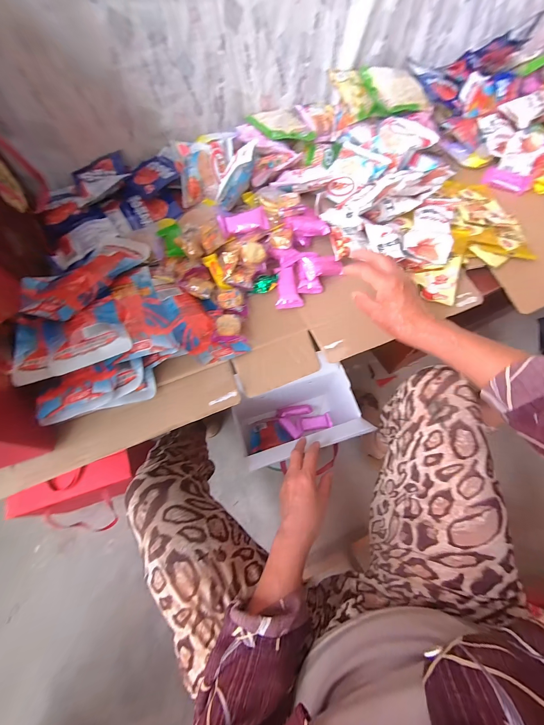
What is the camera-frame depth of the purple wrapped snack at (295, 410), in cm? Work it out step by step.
Edges: (276, 412), (313, 408)
True size across the line of sight ≈ 10.2 cm
Size in pixels = √((313 - 276)² + (412 - 408)²) = 37 px
Focal length ≈ 270 px
Depth = focal length × true size / size in pixels = 270 × 10.2 / 37 = 74.4 cm
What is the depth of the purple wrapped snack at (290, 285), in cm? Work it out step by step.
Edges: (283, 267), (290, 309)
True size across the line of sight ≈ 7.5 cm
Size in pixels = √((290 - 283)² + (309 - 267)²) = 43 px
Depth = focal length × true size / size in pixels = 270 × 7.5 / 43 = 47.1 cm
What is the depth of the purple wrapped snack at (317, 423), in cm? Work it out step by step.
Edges: (301, 426), (332, 420)
True size across the line of sight ≈ 8.6 cm
Size in pixels = √((332 - 301)² + (426 - 420)²) = 32 px
Depth = focal length × true size / size in pixels = 270 × 8.6 / 32 = 72.6 cm
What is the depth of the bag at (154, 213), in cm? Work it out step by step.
Edges: (124, 215), (177, 202)
True size across the line of sight ≈ 11.1 cm
Size in pixels = √((177 - 124)² + (215 - 202)²) = 55 px
Depth = focal length × true size / size in pixels = 270 × 11.1 / 55 = 54.5 cm
